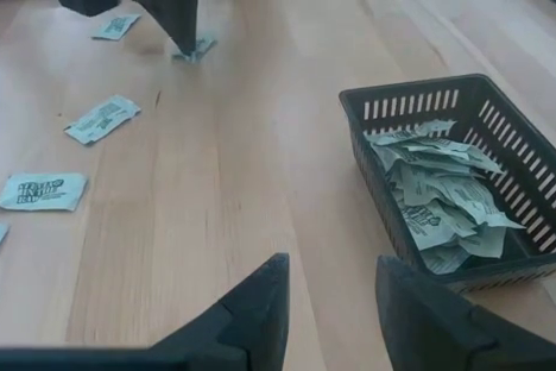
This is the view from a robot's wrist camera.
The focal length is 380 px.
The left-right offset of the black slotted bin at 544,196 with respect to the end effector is 14.0 cm right.
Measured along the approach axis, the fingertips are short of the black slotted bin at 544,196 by 12.7 cm.
